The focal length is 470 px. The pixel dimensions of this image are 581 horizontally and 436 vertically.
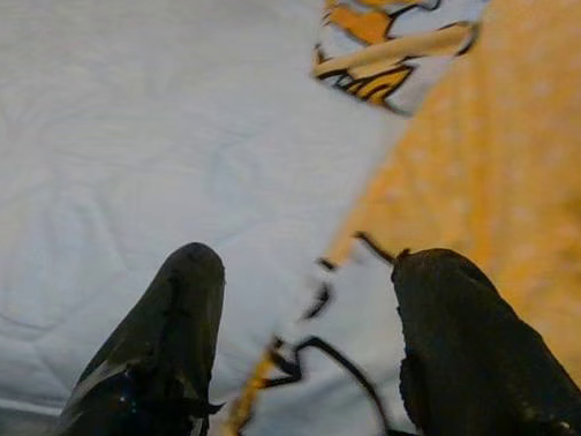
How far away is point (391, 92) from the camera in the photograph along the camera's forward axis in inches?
16.75

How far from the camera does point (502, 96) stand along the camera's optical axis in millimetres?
336

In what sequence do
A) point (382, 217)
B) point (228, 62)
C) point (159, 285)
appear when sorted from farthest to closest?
point (228, 62)
point (382, 217)
point (159, 285)

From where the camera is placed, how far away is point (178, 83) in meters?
0.50

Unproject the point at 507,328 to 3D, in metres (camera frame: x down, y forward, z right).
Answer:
(0.016, 0.070, 0.032)

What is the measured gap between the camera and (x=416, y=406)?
0.08 metres

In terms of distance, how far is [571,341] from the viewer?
0.27 m

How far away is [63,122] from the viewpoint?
0.46 metres

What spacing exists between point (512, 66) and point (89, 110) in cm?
38.6

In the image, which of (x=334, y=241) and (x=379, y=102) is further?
(x=379, y=102)

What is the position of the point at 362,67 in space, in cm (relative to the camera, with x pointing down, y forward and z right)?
(-14.3, 45.4, 6.8)

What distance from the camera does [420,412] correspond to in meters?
0.08

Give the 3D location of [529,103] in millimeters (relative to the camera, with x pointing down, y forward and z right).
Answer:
(-78, 326, 162)

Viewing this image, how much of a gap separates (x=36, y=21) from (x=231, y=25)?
29.4 centimetres

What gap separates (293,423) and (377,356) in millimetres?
68

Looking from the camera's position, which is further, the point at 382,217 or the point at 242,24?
the point at 242,24

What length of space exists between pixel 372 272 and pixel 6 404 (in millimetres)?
286

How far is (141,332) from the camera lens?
0.223 ft

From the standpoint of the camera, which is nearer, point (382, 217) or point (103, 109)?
point (382, 217)

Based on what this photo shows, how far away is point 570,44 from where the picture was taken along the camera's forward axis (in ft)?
1.07

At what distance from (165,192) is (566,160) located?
287mm

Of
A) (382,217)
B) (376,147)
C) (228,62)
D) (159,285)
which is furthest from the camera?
(228,62)

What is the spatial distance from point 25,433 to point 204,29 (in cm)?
47.6
